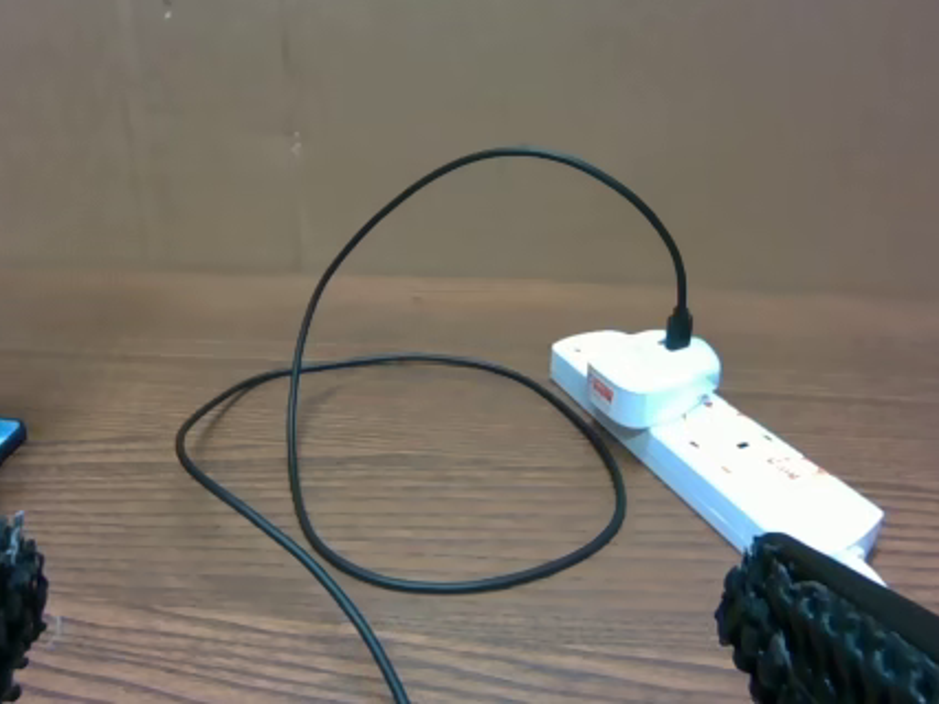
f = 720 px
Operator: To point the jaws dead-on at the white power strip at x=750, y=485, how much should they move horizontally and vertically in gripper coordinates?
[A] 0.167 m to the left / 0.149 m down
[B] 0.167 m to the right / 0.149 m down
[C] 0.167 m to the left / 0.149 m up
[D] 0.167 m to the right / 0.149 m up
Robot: [B] 0.167 m to the right / 0.149 m down
